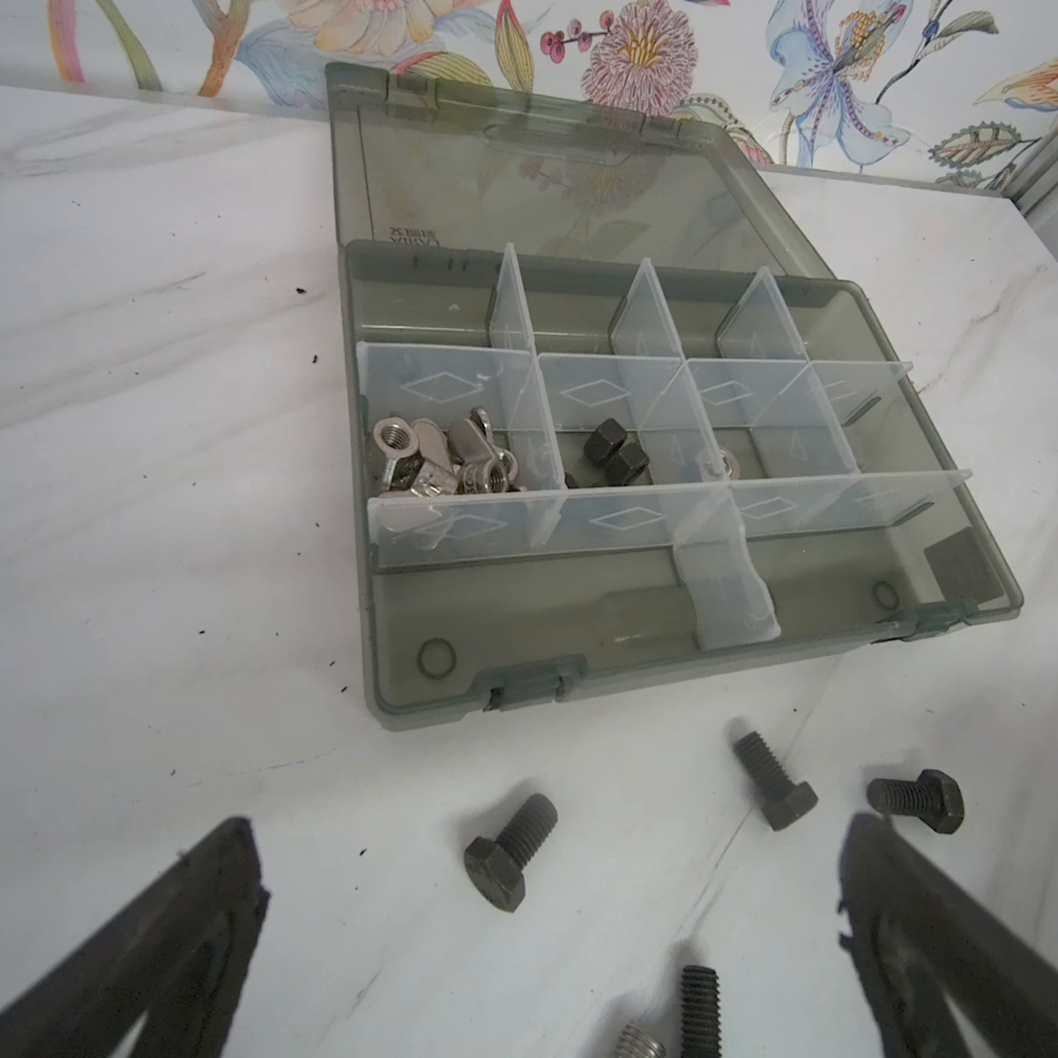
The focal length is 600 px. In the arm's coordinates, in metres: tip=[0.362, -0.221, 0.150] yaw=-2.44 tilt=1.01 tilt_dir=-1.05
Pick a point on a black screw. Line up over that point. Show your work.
Black screw: at (787, 799)
Going straight down, the gripper lands at: (442, 869)
Error right in the image ≈ 0.132 m
Error up in the image ≈ 0.022 m
Image right, in the arm's axes = (cos(yaw), sin(yaw)) = (cos(-2.44), sin(-2.44)) = (-0.764, -0.645)
Image up, in the arm's axes = (-sin(yaw), cos(yaw)) = (0.645, -0.764)
Move = error right × image right + error up × image up = 0.132 × (-0.764, -0.645) + 0.022 × (0.645, -0.764) = (-0.087, -0.102) m
New position = tip + move = (0.362, -0.221) + (-0.087, -0.102) = (0.275, -0.323) m
Length of the move = √((-0.087)² + (-0.102)²) = 0.134 m
Lined up already (within 0.02 m)? 0.134 ≥ 0.02, so no
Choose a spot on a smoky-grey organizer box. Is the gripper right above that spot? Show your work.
Smoky-grey organizer box: at (582, 270)
Going straight down, the gripper lands at: (442, 869)
Error right in the image ≈ 0.044 m
Error up in the image ≈ 0.249 m
Image right, in the arm's axes = (cos(yaw), sin(yaw)) = (cos(-2.44), sin(-2.44)) = (-0.764, -0.645)
Image up, in the arm's axes = (-sin(yaw), cos(yaw)) = (0.645, -0.764)
Move = error right × image right + error up × image up = 0.044 × (-0.764, -0.645) + 0.249 × (0.645, -0.764) = (0.127, -0.219) m
New position = tip + move = (0.362, -0.221) + (0.127, -0.219) = (0.489, -0.440) m
Length of the move = √(0.127² + (-0.219)²) = 0.253 m
Lined up (within 0.02 m)? 0.253 ≥ 0.02, so no
